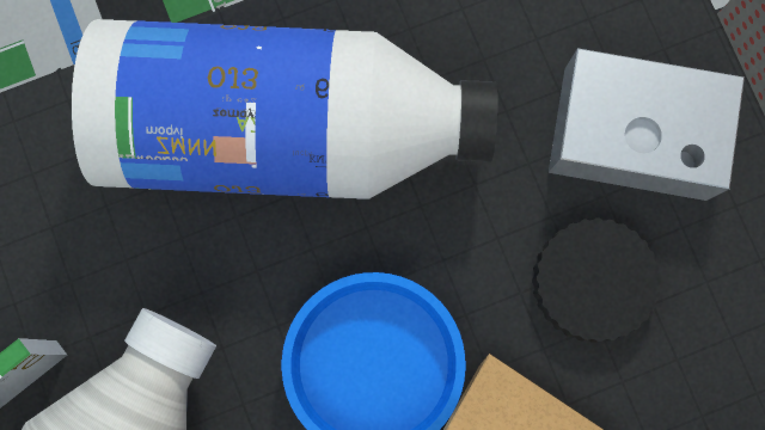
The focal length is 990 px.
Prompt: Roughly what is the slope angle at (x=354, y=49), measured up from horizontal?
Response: 35°

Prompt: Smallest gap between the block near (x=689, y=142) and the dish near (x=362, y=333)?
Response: 0.07m

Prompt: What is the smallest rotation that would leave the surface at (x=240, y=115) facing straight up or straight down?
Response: 16°

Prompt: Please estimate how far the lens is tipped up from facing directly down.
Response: 8°

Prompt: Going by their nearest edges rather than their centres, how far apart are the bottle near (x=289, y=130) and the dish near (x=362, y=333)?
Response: 0.03m

